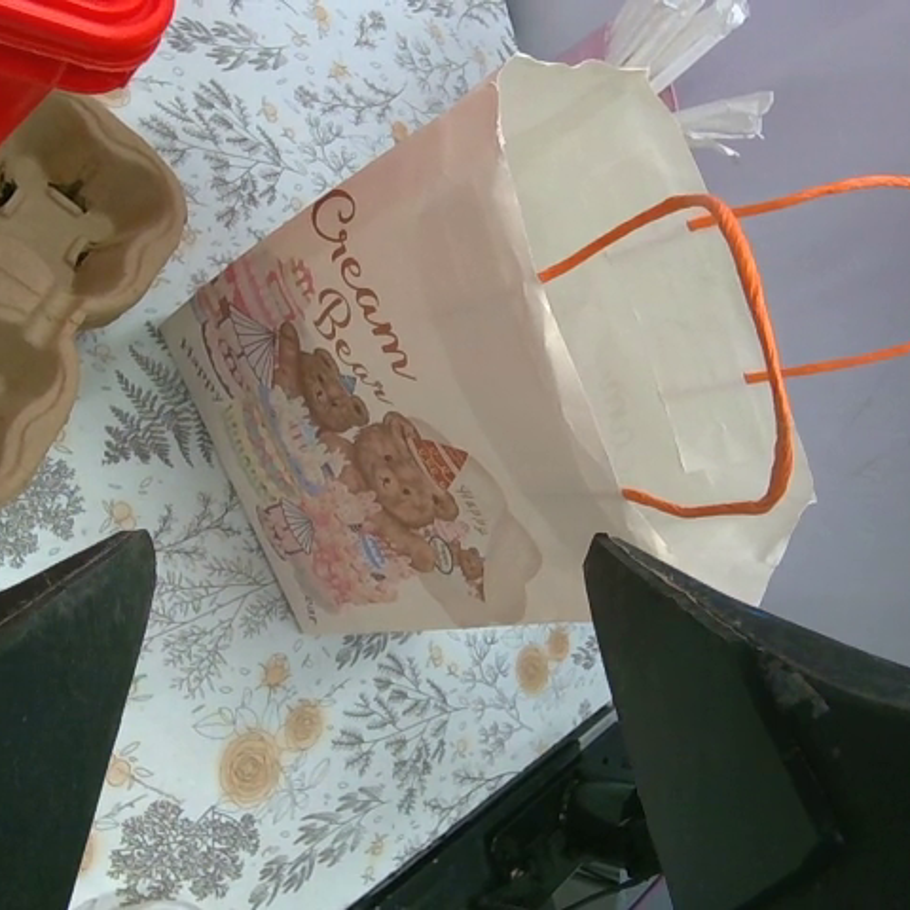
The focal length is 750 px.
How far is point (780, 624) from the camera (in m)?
0.096
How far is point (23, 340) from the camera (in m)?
0.332
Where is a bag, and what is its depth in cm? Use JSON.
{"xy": [440, 393], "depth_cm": 29.0}
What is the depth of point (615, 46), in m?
0.540
